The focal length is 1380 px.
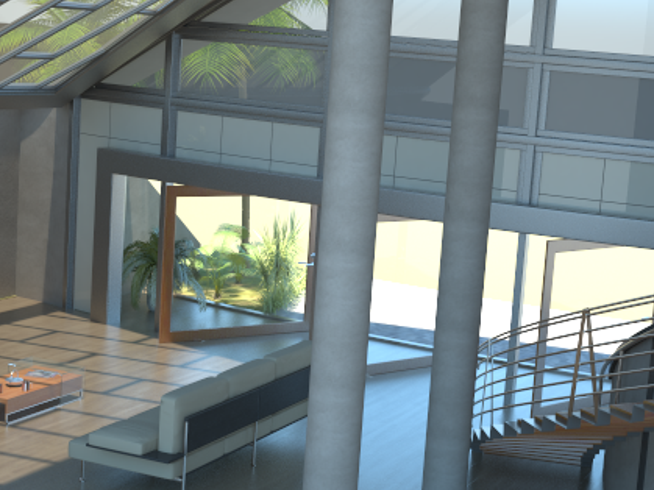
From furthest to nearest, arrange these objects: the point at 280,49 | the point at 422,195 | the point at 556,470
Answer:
1. the point at 280,49
2. the point at 422,195
3. the point at 556,470

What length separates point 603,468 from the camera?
1302 centimetres

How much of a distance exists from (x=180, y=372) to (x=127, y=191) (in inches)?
187

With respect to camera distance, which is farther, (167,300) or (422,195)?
(167,300)

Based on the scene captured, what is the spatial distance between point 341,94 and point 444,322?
3005mm

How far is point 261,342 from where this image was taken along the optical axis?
58.2 feet

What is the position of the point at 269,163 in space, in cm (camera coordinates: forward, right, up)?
(1675, -69, 99)

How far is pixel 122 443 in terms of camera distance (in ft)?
37.7

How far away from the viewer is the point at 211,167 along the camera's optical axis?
1689 cm

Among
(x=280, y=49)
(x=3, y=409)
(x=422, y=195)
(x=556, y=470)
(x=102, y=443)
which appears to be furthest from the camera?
(x=280, y=49)

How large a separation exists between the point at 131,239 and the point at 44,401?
640cm

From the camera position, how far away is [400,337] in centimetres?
1663

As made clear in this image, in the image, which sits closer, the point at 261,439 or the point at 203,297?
the point at 261,439

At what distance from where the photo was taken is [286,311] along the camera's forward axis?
722 inches

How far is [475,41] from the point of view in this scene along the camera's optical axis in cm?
1101

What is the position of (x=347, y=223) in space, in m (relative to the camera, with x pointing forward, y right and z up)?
(9.11, 0.14, 0.14)

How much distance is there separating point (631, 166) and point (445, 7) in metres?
2.74

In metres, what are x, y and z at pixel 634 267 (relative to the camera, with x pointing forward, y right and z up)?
(15.70, 3.52, -0.26)

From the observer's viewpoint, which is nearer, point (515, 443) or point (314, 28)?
point (515, 443)

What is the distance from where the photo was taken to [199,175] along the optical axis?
55.8 ft

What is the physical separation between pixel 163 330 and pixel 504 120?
202 inches

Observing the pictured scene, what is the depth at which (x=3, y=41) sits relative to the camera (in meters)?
15.2

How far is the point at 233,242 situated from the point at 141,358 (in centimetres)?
207
